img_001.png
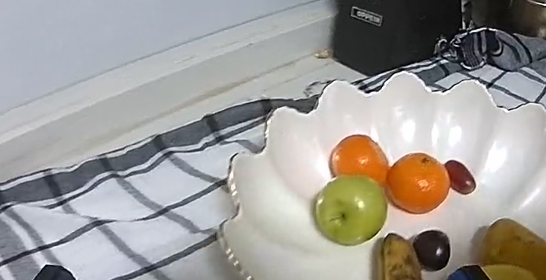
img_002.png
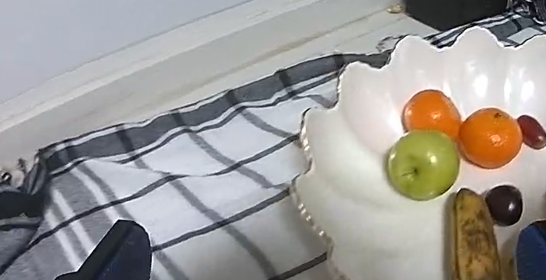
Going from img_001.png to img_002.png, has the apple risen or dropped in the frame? risen
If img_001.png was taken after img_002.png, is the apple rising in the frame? no
